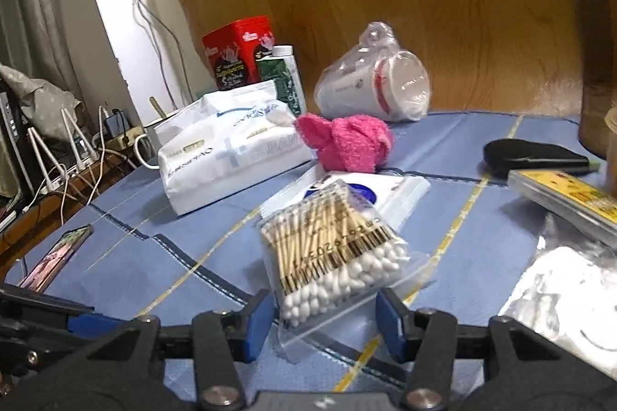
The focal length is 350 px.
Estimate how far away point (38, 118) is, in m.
0.619
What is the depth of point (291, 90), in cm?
47.1
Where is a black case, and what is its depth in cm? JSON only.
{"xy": [532, 157], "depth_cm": 21.7}
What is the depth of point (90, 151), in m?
0.696
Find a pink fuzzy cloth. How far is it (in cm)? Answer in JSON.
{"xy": [348, 143], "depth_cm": 27.1}
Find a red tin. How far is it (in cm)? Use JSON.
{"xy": [237, 50], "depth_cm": 46.3}
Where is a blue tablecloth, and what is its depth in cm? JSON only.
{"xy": [193, 260], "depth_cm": 25.4}
